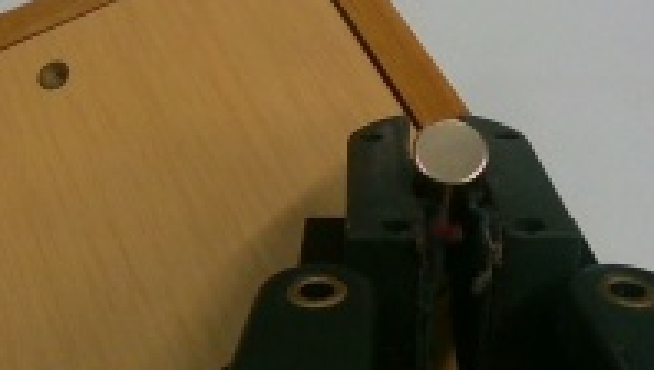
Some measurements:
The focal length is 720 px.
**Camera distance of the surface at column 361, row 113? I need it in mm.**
It's 106 millimetres away.

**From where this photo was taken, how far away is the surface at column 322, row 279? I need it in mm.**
It's 74 millimetres away.

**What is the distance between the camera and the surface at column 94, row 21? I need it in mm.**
Somewhere near 124 millimetres.

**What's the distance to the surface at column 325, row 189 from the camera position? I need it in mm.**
Roughly 100 millimetres from the viewpoint.

